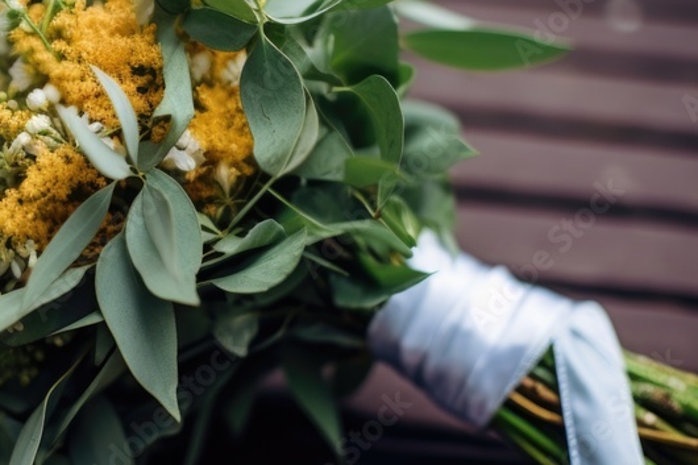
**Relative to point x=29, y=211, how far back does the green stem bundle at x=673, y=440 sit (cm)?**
It's 6.9 centimeters deeper.

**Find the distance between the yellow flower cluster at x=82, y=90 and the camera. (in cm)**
The camera is 42.1 centimeters from the yellow flower cluster at x=82, y=90.

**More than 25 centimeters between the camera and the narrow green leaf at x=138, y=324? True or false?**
true

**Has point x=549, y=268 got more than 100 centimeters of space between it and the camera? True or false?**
false

